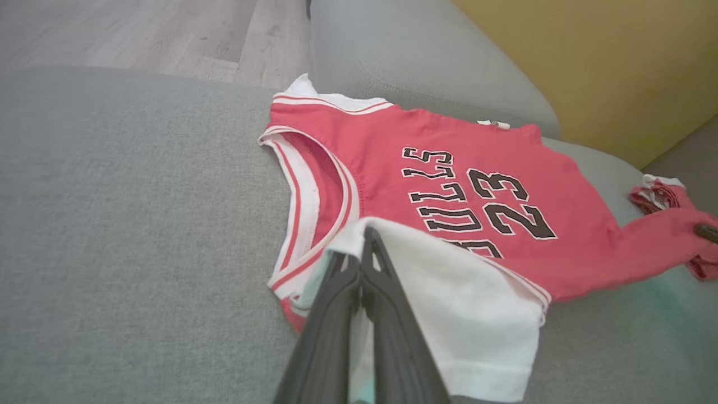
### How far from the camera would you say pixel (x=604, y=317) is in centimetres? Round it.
about 24 centimeters

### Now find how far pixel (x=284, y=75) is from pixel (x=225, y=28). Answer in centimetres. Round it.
about 39 centimeters

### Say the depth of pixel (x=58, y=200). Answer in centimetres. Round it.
about 17 centimeters

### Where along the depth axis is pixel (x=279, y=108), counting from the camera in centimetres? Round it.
about 29 centimeters

